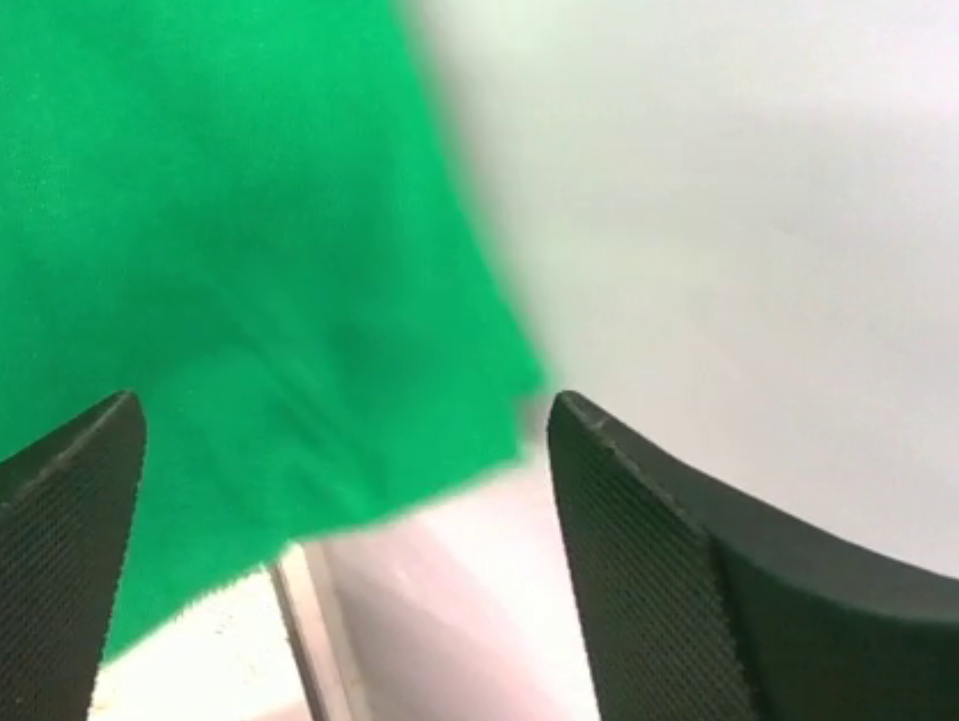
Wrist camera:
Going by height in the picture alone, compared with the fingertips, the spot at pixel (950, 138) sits higher.
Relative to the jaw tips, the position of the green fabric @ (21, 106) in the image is higher.
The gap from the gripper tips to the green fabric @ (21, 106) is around 0.098m.
